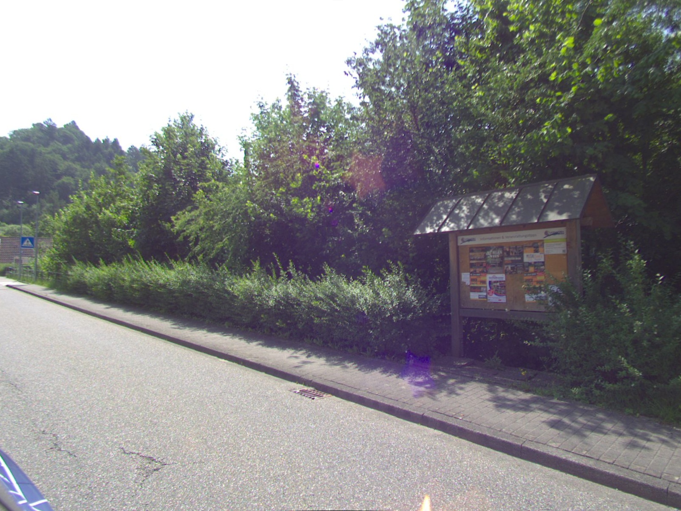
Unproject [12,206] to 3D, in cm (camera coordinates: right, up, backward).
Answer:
(-2614, 379, -3389)

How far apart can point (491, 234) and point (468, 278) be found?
3.70 ft

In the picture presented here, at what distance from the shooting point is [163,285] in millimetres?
12294

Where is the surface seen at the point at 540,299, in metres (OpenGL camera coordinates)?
(2.87, -0.62, -6.09)

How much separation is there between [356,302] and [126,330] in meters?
6.74

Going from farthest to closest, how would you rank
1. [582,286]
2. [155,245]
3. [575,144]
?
[155,245], [575,144], [582,286]

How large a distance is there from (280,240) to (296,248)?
1.76ft

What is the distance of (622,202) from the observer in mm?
6175

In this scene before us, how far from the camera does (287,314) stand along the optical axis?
324 inches

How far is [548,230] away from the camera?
5.98 meters

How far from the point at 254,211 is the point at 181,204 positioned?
776 cm

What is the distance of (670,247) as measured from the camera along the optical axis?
7.47 m

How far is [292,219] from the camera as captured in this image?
1040cm

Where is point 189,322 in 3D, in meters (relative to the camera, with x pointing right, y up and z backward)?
(-4.14, -1.79, -11.60)

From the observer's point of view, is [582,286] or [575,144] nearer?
[582,286]

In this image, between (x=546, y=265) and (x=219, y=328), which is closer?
(x=546, y=265)

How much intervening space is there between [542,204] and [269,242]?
7494 millimetres

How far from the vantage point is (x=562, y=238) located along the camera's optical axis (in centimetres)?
591

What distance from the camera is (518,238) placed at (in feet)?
20.8

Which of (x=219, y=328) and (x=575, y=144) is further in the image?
(x=219, y=328)

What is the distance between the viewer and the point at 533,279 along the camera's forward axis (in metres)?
6.18

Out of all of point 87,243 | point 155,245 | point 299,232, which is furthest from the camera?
point 87,243

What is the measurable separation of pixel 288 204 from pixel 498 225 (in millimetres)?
6006
